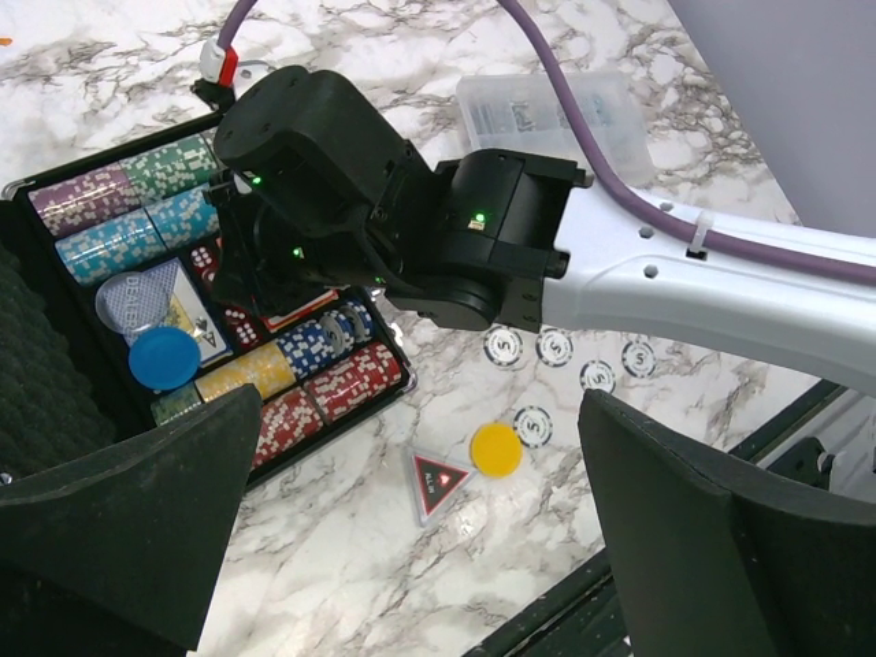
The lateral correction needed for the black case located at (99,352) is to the left.
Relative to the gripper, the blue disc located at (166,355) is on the left.
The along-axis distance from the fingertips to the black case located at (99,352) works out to 0.161 metres.
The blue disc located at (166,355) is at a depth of 0.412 metres.
